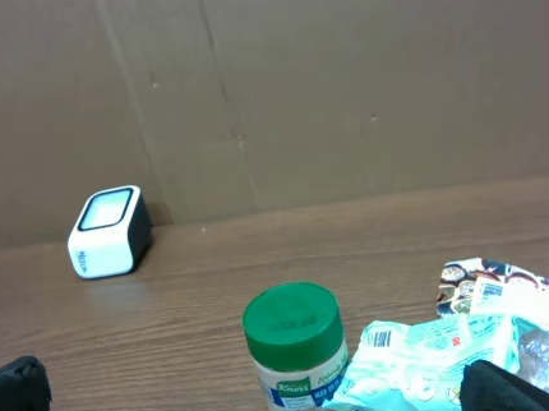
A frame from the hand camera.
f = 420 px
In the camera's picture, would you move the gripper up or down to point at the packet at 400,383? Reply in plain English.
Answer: In the picture, down.
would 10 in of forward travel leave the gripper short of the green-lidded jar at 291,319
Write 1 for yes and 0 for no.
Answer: 0
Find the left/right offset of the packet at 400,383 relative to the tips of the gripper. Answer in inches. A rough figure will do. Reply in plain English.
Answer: 3 in to the right or so.
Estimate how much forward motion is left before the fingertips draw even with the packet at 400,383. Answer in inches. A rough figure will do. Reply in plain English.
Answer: Roughly 4 in ahead of the tips.
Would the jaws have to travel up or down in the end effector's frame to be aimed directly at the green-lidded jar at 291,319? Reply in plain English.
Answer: The gripper should go down.
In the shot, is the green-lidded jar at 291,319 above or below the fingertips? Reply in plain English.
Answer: The green-lidded jar at 291,319 appears above the fingertips in the shot.
